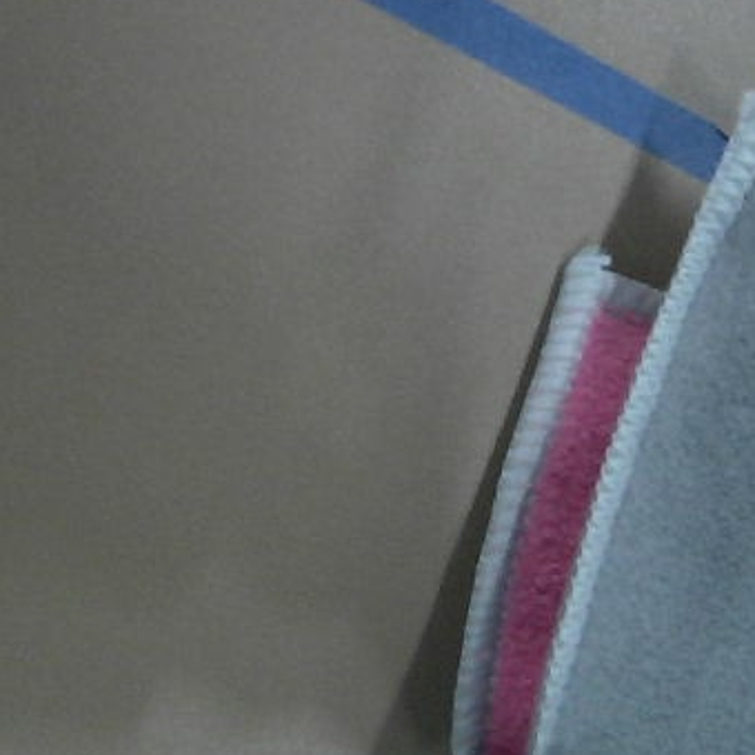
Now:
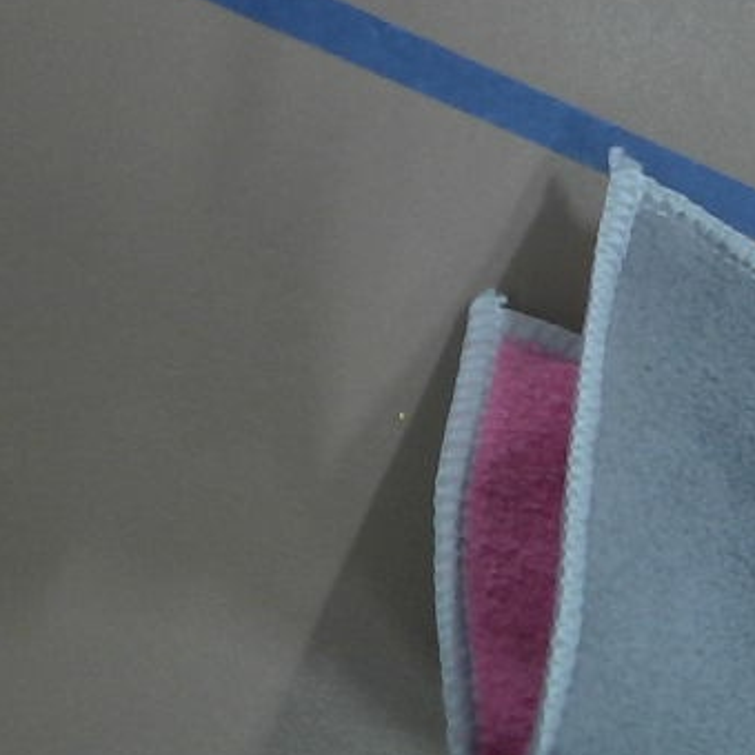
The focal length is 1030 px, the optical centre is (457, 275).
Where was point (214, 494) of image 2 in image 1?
out of view
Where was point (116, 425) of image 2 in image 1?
out of view
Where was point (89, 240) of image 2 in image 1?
out of view
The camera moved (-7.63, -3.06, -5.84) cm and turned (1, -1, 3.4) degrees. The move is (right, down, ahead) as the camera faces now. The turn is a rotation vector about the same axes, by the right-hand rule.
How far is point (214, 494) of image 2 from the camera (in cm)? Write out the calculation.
In image 1: out of view, so can't triangulate
Depth by eye ≈ 18.3 cm
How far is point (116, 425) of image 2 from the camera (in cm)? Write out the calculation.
In image 1: out of view, so can't triangulate
Depth by eye ≈ 17.7 cm
